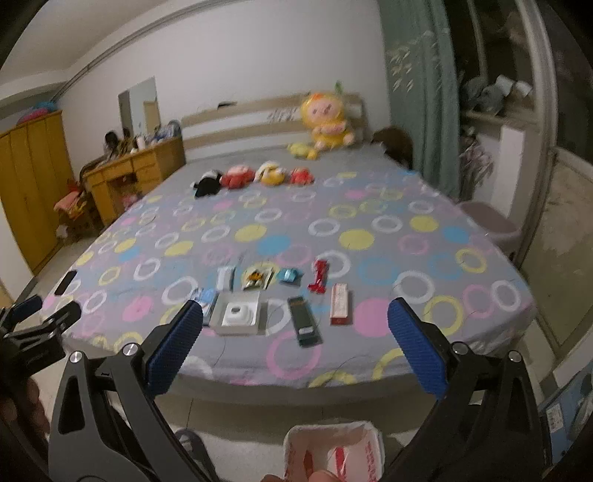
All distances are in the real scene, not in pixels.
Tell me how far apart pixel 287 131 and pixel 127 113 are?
1969 millimetres

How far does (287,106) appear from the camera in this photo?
1851mm

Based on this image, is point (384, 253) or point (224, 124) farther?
point (224, 124)

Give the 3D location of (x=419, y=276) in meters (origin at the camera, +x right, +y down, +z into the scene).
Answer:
(0.309, 0.096, 0.511)

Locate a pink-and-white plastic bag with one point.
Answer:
(334,451)

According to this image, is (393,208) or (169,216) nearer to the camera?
(393,208)

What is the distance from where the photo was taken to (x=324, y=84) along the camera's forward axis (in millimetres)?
1786

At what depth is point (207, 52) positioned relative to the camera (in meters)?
1.597

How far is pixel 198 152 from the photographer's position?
6.781 ft

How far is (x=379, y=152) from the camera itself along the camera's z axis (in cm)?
159.5

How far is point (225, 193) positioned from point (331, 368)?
102.9 cm

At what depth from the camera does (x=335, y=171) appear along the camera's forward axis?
1.278 metres

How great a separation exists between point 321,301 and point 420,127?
4.490 feet

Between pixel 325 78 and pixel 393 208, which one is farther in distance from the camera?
pixel 325 78

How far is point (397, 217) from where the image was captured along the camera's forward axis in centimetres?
76.6

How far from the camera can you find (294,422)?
0.588m

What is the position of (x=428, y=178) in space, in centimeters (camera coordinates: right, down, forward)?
(84.3, -38.1, 126.1)

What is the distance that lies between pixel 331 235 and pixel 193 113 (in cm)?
211.0
